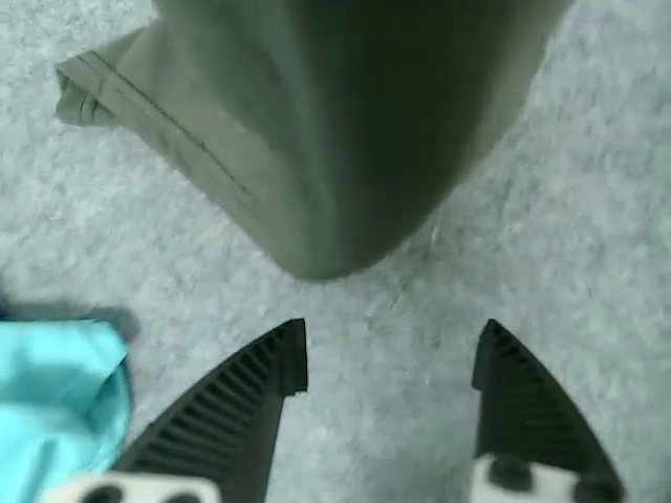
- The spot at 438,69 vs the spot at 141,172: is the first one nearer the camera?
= yes
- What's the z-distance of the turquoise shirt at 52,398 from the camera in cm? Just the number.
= 23.6
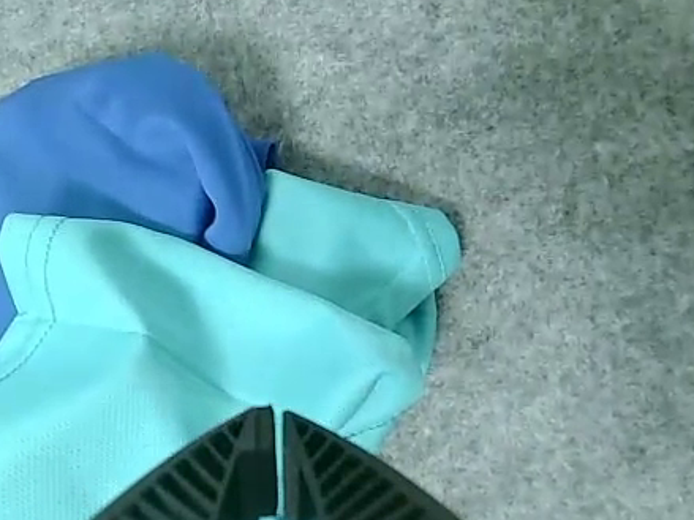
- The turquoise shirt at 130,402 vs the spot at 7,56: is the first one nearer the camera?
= yes
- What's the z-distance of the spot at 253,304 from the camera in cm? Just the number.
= 21.8
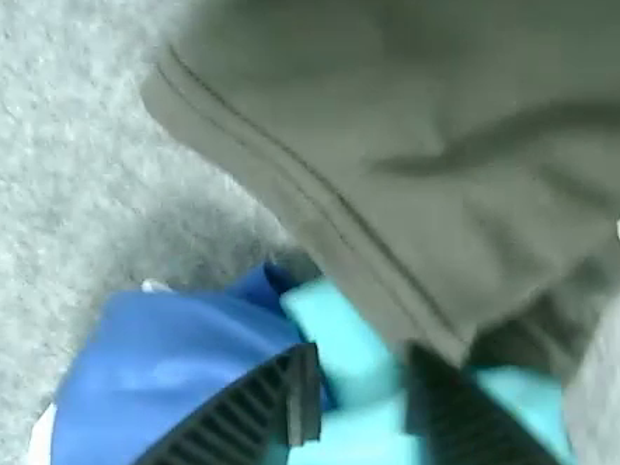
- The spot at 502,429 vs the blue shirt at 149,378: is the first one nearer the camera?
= yes
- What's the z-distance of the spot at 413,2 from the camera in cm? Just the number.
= 19.2
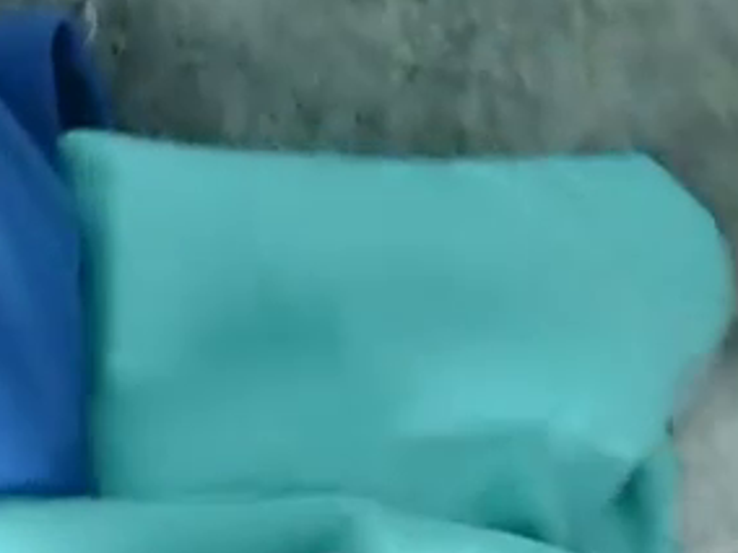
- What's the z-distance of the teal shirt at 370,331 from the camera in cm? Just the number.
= 11.7
